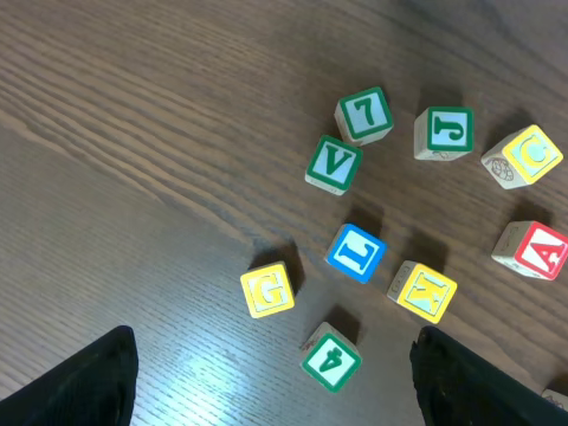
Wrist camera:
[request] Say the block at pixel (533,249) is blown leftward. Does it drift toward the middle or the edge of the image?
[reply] the middle
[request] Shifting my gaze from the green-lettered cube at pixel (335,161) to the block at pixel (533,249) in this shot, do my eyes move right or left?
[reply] right
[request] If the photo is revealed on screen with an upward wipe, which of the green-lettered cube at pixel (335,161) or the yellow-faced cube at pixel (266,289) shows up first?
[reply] the yellow-faced cube
